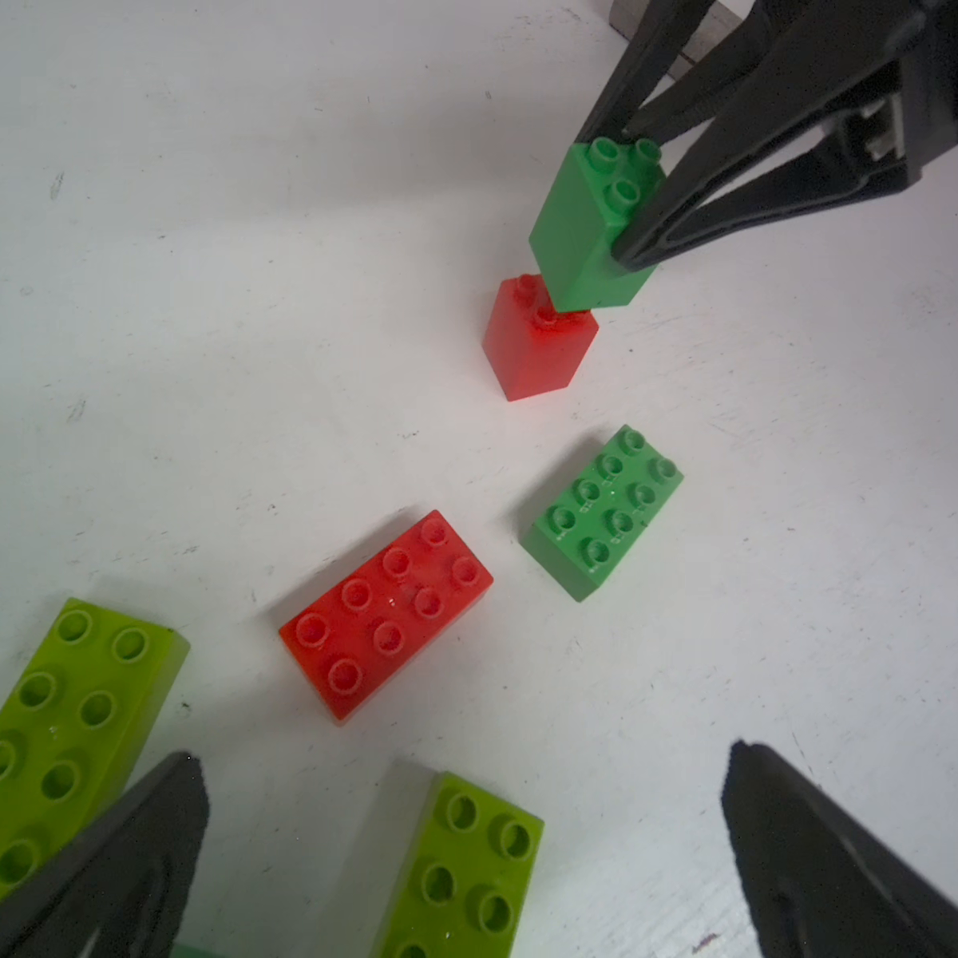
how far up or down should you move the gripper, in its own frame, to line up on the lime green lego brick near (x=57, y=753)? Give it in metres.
0.033 m down
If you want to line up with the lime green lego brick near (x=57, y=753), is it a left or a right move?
Left
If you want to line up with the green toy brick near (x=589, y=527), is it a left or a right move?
Right
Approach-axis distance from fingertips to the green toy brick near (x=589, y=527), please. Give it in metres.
0.105 m
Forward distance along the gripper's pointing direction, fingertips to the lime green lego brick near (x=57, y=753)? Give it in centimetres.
2.9 cm
